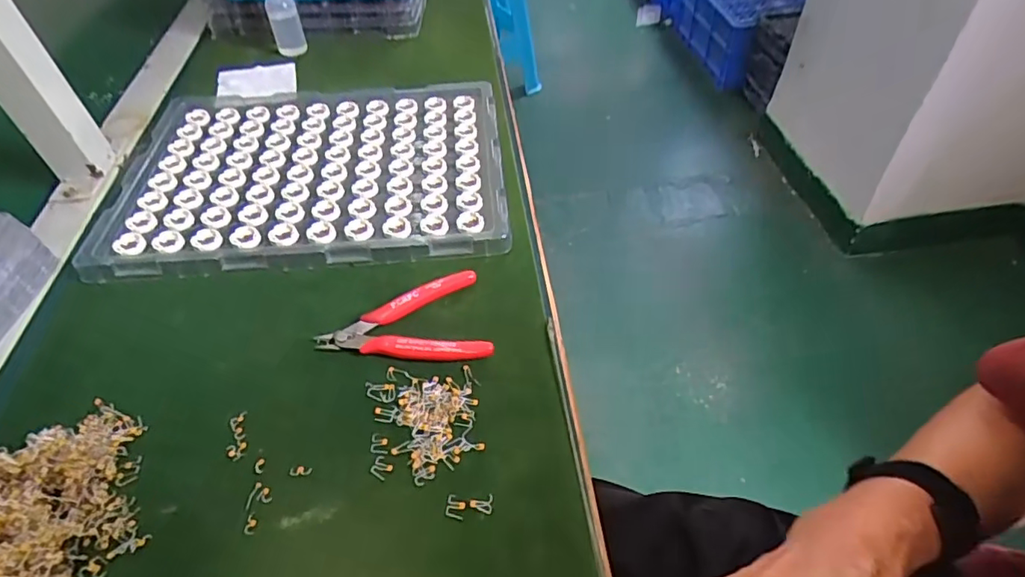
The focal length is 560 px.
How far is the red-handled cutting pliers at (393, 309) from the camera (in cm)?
40.8
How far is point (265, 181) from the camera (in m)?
0.52
